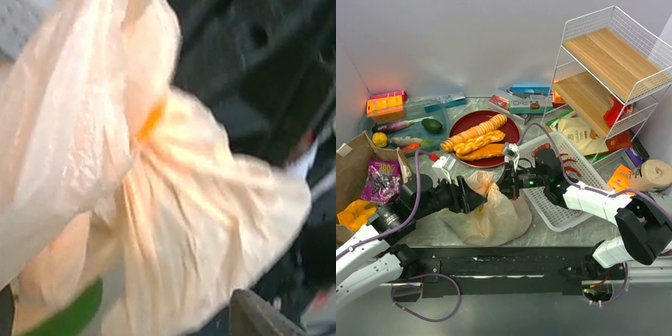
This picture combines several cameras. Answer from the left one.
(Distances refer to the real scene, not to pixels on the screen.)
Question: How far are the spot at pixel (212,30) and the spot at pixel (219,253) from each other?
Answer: That's roughly 6.3 cm.

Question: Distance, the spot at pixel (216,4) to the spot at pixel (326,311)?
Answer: 46.5 cm or so.

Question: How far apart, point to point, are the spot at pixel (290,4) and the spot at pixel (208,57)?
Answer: 2.6 cm or so.

